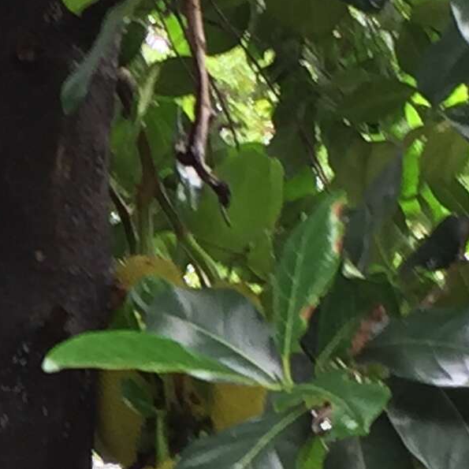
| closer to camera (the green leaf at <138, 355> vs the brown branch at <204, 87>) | the green leaf |
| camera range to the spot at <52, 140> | 2.88 meters |
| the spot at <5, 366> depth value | 2.83 meters |
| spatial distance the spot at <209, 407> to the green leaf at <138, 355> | 0.91 meters |
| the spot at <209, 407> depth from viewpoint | 2.76 meters |
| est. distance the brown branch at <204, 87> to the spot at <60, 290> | 0.30 meters |
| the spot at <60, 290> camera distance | 2.85 meters |
